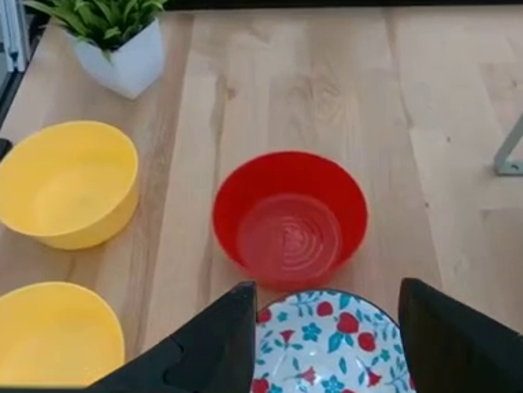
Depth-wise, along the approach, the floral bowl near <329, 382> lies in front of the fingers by 15.2 cm.
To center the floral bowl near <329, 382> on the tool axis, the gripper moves 2.3 cm right and 15.6 cm down.
